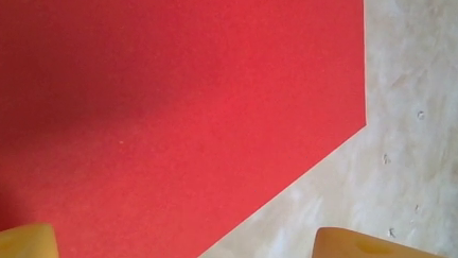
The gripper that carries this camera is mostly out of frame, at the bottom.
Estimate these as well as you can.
To bring the tool in line with the red paper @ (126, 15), nudge it left.
The depth at the red paper is 0.113 metres.
